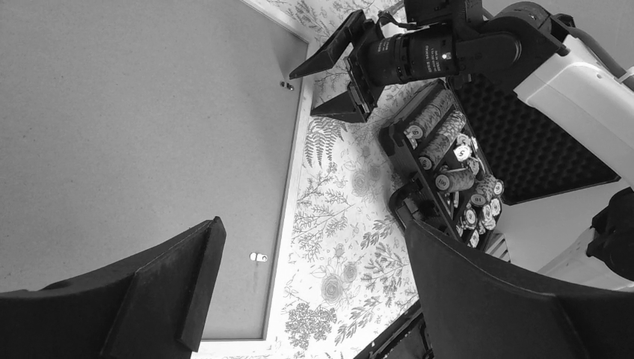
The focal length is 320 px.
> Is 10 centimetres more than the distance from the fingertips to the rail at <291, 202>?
No
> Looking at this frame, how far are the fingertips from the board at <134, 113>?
Roughly 27.4 centimetres
